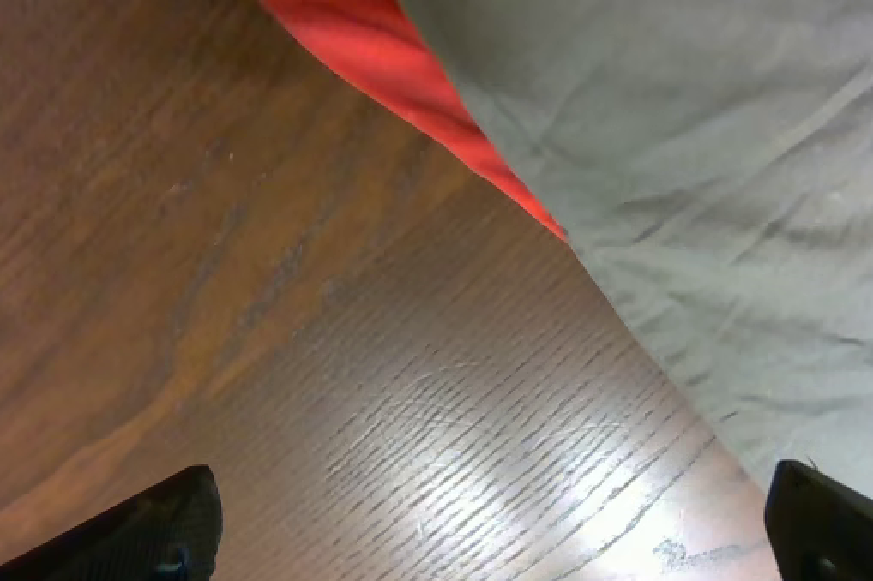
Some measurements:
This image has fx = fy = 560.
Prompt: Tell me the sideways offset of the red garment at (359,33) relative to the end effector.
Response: Left by 1.7 inches.

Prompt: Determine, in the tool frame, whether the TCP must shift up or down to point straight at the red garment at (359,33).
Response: Up.

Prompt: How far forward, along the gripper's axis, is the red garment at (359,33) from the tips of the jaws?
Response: Around 5.2 inches.

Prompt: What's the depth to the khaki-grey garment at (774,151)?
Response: Around 7.6 inches.

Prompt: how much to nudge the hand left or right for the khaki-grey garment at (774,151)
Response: Right by 3.9 inches.

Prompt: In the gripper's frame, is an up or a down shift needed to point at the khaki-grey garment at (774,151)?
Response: Up.

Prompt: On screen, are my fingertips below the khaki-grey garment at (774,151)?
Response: Yes.

